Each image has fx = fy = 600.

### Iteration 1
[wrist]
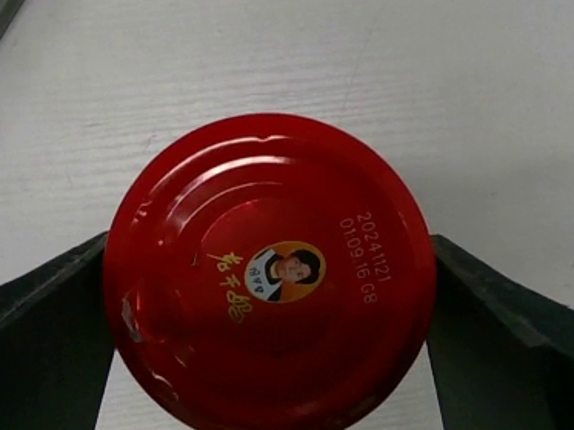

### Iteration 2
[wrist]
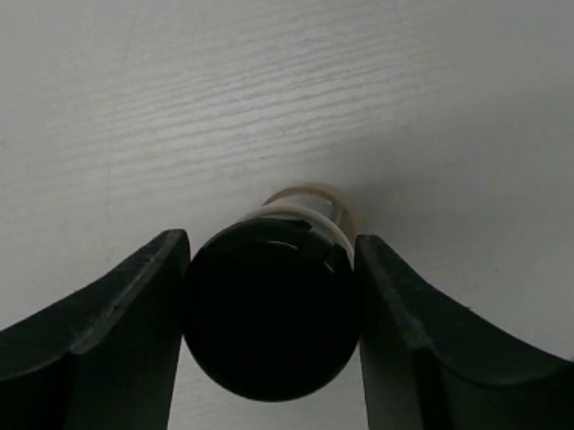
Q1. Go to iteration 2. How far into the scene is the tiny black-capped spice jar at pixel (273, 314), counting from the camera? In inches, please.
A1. Approx. 5.0 inches

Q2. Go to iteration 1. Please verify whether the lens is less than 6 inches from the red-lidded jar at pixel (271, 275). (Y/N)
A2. Y

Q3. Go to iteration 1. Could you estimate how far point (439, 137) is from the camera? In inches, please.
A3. Approx. 9.7 inches

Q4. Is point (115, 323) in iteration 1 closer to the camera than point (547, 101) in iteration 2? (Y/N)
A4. Y

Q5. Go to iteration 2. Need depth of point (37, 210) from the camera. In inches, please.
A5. Approx. 9.8 inches

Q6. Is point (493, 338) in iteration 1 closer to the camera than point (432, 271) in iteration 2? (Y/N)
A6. Y

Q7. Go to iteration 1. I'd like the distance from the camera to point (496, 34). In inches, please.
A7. Approx. 9.6 inches

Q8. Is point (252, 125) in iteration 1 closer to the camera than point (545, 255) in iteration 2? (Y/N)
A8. Y

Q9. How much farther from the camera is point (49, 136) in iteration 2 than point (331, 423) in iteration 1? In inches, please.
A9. 5.1 inches

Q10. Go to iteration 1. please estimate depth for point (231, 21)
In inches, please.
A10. Approx. 9.7 inches

